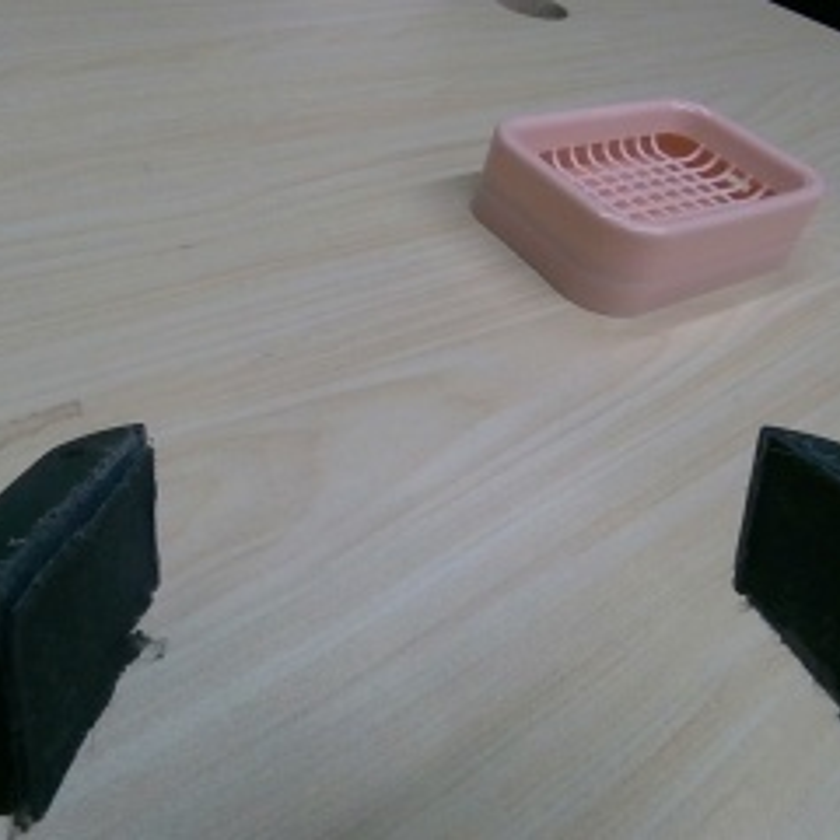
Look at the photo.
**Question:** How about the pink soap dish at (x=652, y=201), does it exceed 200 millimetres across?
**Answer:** no

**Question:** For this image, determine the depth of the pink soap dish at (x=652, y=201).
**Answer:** 0.296 metres

